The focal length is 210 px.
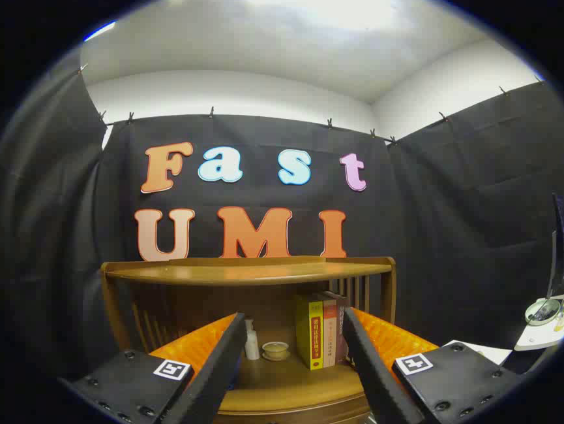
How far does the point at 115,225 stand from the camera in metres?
0.893

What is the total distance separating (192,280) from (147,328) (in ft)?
0.991

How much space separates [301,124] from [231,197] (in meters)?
0.816

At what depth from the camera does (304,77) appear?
240.3cm

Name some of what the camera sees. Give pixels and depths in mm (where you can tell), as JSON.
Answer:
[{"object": "small white bottle", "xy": [252, 342]}, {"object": "wooden cabinet", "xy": [253, 404]}, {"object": "white table", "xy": [540, 339]}, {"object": "countertop", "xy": [286, 381], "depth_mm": 420}]

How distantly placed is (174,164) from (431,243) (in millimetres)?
1703

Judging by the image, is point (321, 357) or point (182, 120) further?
point (182, 120)

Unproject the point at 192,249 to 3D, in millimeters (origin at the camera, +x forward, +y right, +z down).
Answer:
(955, -434, 197)

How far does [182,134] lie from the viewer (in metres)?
1.159

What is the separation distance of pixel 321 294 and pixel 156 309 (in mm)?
517

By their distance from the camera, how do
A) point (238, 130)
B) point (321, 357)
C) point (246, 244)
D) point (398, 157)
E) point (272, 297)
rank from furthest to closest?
1. point (398, 157)
2. point (238, 130)
3. point (246, 244)
4. point (272, 297)
5. point (321, 357)

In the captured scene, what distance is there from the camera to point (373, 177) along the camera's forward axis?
1.394 meters

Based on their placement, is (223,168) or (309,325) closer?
(309,325)

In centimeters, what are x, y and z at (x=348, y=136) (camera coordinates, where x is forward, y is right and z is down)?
(148.2, 49.5, -66.6)

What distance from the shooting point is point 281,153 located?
4.111 ft

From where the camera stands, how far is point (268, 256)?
1.021 meters

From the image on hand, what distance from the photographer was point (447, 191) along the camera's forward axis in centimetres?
111.3

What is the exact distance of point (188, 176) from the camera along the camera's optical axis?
3.511 feet
